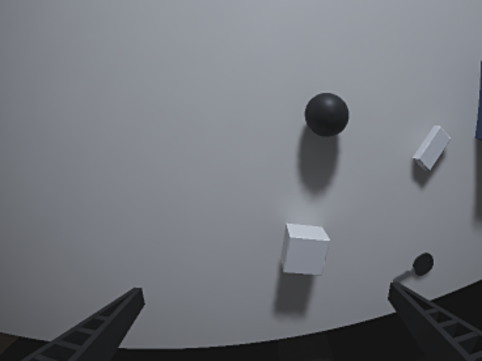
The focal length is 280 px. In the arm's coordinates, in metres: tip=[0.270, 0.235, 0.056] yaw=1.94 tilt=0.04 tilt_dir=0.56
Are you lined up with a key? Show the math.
Key: pixel (418, 267)
Where the gripper would land: (263, 208)
Error right in the image ≈ 0.166 m
Error up in the image ≈ -0.071 m
Image right, in the arm's axes = (cos(yaw), sin(yaw)) = (cos(1.94), sin(1.94)) = (-0.361, 0.933)
Image up, in the arm's axes = (-sin(yaw), cos(yaw)) = (-0.933, -0.361)
Move = error right × image right + error up × image up = 0.166 × (-0.361, 0.933) + (-0.071) × (-0.933, -0.361) = (0.006, 0.181) m
New position = tip + move = (0.270, 0.235) + (0.006, 0.181) = (0.276, 0.416) m
Distance to move = √(0.006² + 0.181²) = 0.181 m
Lined up (within 0.02 m)? 0.181 ≥ 0.02, so no
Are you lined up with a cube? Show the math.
Cube: pixel (304, 249)
Where the gripper would land: (263, 208)
Error right in the image ≈ 0.033 m
Error up in the image ≈ -0.026 m
Image right, in the arm's axes = (cos(yaw), sin(yaw)) = (cos(1.94), sin(1.94)) = (-0.361, 0.933)
Image up, in the arm's axes = (-sin(yaw), cos(yaw)) = (-0.933, -0.361)
Move = error right × image right + error up × image up = 0.033 × (-0.361, 0.933) + (-0.026) × (-0.933, -0.361) = (0.012, 0.040) m
New position = tip + move = (0.270, 0.235) + (0.012, 0.040) = (0.282, 0.275) m
Distance to move = √(0.012² + 0.040²) = 0.042 m
Lined up (within 0.02 m)? 0.042 ≥ 0.02, so no
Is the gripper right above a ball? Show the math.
Ball: pixel (326, 114)
Where the gripper would land: (263, 208)
Error right in the image ≈ 0.048 m
Error up in the image ≈ 0.081 m
Image right, in the arm's axes = (cos(yaw), sin(yaw)) = (cos(1.94), sin(1.94)) = (-0.361, 0.933)
Image up, in the arm's axes = (-sin(yaw), cos(yaw)) = (-0.933, -0.361)
Move = error right × image right + error up × image up = 0.048 × (-0.361, 0.933) + 0.081 × (-0.933, -0.361) = (-0.093, 0.016) m
New position = tip + move = (0.270, 0.235) + (-0.093, 0.016) = (0.177, 0.251) m
Distance to move = √((-0.093)² + 0.016²) = 0.094 m
Lined up (within 0.02 m)? 0.094 ≥ 0.02, so no
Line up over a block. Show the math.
Block: pixel (431, 148)
Where the gripper would land: (263, 208)
Error right in the image ≈ 0.159 m
Error up in the image ≈ 0.056 m
Image right, in the arm's axes = (cos(yaw), sin(yaw)) = (cos(1.94), sin(1.94)) = (-0.361, 0.933)
Image up, in the arm's axes = (-sin(yaw), cos(yaw)) = (-0.933, -0.361)
Move = error right × image right + error up × image up = 0.159 × (-0.361, 0.933) + 0.056 × (-0.933, -0.361) = (-0.110, 0.128) m
New position = tip + move = (0.270, 0.235) + (-0.110, 0.128) = (0.160, 0.363) m
Distance to move = √((-0.110)² + 0.128²) = 0.169 m
Lined up already (within 0.02 m)? 0.169 ≥ 0.02, so no
